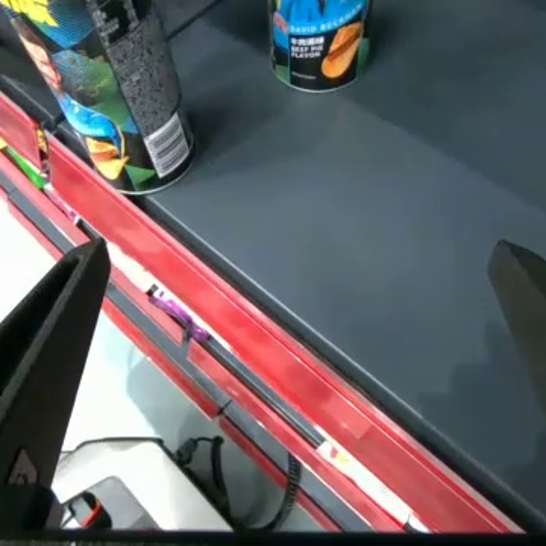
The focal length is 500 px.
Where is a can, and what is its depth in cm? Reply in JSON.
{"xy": [94, 40], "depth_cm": 19.8}
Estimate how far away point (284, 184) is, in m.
0.297
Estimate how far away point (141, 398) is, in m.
1.156
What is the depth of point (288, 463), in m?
0.989
